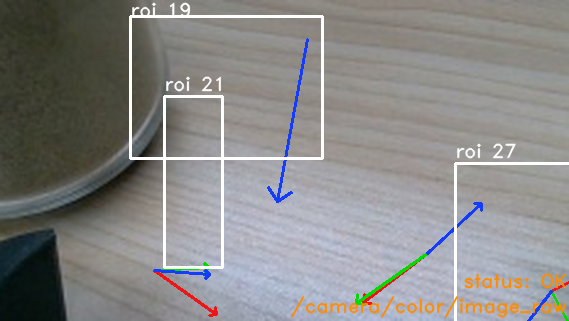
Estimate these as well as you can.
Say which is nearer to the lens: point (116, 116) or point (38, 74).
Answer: Point (38, 74)
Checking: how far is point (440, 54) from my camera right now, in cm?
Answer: 20.4 centimeters
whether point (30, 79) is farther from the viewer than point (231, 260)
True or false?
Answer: False
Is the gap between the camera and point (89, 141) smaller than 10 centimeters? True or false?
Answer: False
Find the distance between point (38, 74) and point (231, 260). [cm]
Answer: 6.8 centimeters
